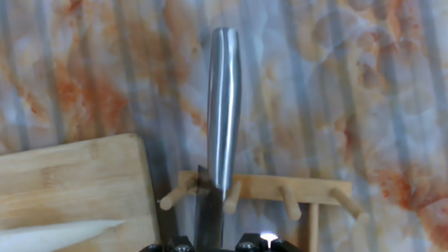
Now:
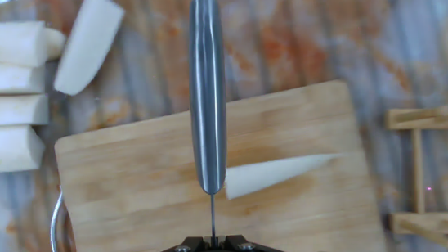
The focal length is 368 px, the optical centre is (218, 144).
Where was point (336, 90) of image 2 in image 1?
[125, 146]
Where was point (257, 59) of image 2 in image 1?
[50, 102]
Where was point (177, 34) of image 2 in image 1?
out of view
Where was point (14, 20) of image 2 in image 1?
out of view
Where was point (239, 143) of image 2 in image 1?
[17, 201]
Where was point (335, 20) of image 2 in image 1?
[138, 61]
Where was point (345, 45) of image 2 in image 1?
[148, 90]
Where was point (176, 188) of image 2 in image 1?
out of view
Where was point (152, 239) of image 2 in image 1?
out of view
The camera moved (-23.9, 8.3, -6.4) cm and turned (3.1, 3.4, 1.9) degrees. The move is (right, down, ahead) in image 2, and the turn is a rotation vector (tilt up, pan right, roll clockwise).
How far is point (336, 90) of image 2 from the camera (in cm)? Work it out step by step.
In image 1: (125, 146)
Lens distortion: small
Without the rotation = (125, 146) rotated by (-3.1, -3.4, -1.9) degrees = (102, 170)
Shift in x = 102 − 336 = -234 px
Pixels from centre = 102 − 218 = -116 px
Depth = (focal length × move right − pixels from centre × move ahead) / shift = (368 × (-23.9) − (-116) × (-6.4)) / (-234) = (-8795.2 − 742.4) / (-234) = -9537.6 / (-234) = 40.8 cm
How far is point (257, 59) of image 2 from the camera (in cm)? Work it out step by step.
In image 1: (50, 102)
Lens distortion: small
Without the rotation = (50, 102) rotated by (-3.1, -3.4, -1.9) degrees = (23, 127)
Shift in x = 23 − 257 = -234 px
Pixels from centre = 23 − 218 = -195 px
Depth = (focal length × move right − pixels from centre × move ahead) / shift = (368 × (-23.9) − (-195) × (-6.4)) / (-234) = (-8795.2 − 1248) / (-234) = -10043.2 / (-234) = 42.9 cm
